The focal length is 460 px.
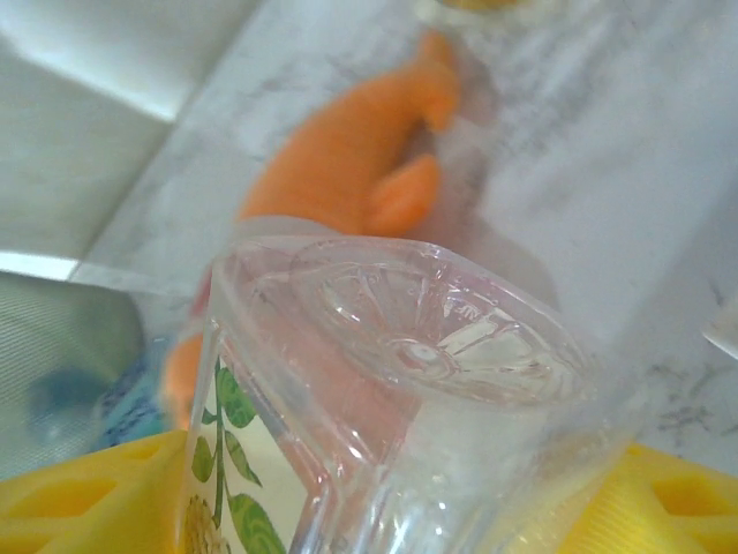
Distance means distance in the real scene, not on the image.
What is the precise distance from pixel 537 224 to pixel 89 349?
0.370m

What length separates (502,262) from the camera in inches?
7.45

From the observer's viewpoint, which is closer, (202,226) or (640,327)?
(640,327)

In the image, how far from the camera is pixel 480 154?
20.5cm

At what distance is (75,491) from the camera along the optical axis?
6.5cm

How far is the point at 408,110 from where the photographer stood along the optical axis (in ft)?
0.681

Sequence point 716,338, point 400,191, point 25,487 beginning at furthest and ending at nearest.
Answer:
1. point 400,191
2. point 716,338
3. point 25,487

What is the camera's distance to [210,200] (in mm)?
373

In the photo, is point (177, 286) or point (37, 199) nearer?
point (177, 286)

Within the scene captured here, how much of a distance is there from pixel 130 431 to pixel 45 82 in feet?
1.013

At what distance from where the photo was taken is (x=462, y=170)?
210 millimetres

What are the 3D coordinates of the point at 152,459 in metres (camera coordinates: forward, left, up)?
(0.075, 0.036, -0.030)

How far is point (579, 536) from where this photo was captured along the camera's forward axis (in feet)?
0.184

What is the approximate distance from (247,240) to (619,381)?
0.145 meters

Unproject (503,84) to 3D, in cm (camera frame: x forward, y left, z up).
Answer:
(20.2, -6.0, 8.8)

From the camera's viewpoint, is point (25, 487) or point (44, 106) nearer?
point (25, 487)

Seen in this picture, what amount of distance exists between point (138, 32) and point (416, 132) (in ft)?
0.940

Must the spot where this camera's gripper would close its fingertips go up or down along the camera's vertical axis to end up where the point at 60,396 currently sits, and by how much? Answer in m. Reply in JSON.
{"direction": "down", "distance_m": 0.053}

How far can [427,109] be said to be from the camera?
20.0 centimetres

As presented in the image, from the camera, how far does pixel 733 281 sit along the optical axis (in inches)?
5.39

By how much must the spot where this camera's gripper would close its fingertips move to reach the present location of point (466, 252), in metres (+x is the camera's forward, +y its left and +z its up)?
(0.108, -0.043, 0.049)

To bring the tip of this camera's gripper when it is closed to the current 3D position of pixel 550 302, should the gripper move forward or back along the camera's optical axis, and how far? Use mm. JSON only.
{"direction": "forward", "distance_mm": 80}

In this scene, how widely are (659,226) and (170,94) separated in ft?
1.399

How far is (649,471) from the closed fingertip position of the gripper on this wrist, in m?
0.049

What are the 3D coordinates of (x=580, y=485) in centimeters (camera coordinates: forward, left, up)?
(7.0, -3.3, -3.2)

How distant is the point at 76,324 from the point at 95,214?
0.203 m

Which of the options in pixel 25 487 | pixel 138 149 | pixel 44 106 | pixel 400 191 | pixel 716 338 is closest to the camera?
pixel 25 487
